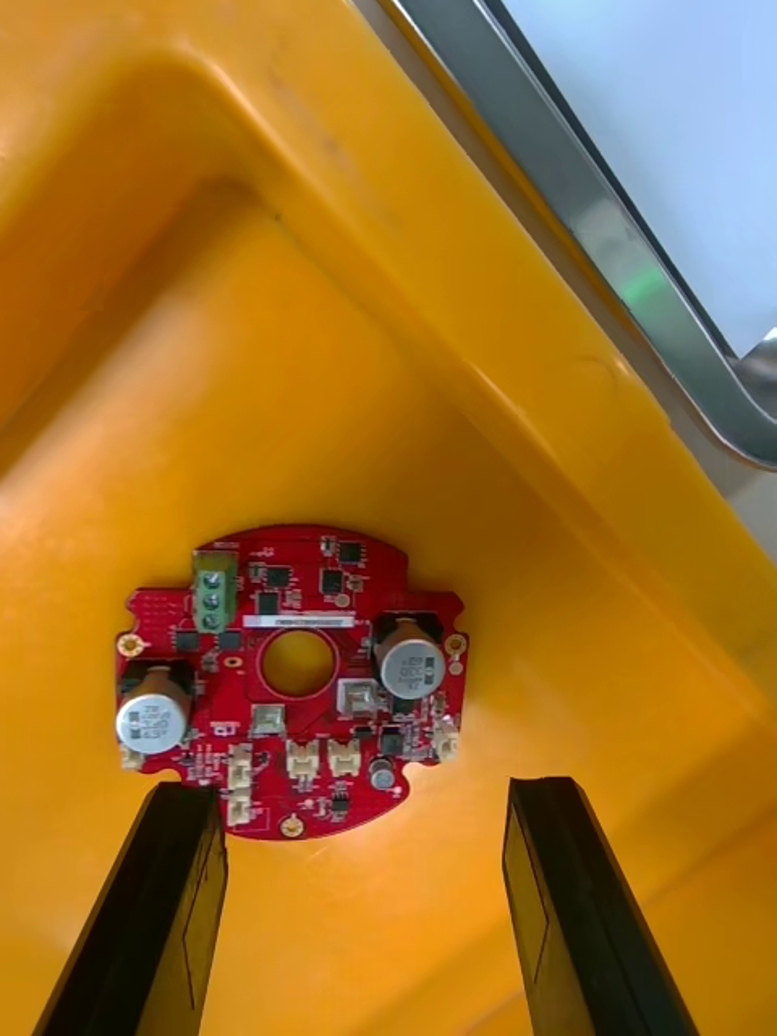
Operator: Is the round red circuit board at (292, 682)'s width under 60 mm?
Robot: No
